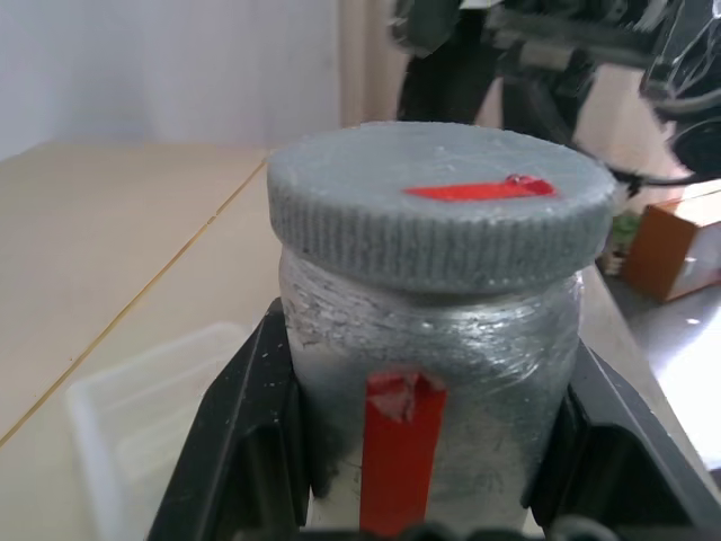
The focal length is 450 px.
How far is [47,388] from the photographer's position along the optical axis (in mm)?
254

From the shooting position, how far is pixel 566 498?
0.214 ft

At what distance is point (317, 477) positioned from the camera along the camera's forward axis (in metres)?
0.07

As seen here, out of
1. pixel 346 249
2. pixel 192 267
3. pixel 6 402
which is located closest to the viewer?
pixel 346 249

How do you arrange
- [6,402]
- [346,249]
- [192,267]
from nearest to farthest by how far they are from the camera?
[346,249] → [6,402] → [192,267]

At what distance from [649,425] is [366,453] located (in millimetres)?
39

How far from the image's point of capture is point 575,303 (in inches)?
2.38

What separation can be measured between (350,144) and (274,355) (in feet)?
0.12

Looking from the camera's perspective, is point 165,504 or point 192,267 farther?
point 192,267

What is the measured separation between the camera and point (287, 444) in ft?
0.20

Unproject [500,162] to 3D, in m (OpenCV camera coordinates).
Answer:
(0.020, -0.016, 0.065)

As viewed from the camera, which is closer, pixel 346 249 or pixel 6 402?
pixel 346 249

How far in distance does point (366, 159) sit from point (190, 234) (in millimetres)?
374

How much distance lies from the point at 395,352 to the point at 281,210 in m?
0.02

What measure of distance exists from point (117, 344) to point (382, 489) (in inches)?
10.83

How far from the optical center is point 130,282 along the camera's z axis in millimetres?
343

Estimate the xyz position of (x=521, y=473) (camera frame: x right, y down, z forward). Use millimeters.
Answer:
(24, 30, 65)

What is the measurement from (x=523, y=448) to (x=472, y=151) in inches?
1.75

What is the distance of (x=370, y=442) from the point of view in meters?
0.06

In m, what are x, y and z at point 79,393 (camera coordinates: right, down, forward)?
(-0.160, 0.069, 0.249)

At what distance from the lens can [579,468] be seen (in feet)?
0.21

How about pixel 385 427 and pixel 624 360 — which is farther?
pixel 624 360

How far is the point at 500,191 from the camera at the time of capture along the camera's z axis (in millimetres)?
56
